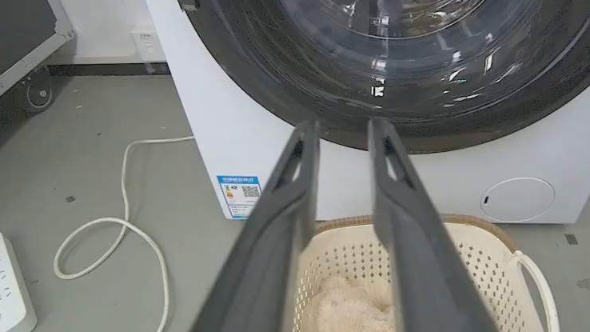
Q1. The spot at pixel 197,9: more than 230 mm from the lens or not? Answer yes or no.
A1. Yes

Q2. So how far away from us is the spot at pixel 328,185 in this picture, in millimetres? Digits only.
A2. 629

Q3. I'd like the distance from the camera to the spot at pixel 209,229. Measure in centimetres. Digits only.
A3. 77.4

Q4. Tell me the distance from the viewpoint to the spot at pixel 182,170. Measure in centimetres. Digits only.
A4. 90.9

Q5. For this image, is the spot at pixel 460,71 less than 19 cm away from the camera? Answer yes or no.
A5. No

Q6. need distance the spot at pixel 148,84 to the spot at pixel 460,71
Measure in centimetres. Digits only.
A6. 101.7

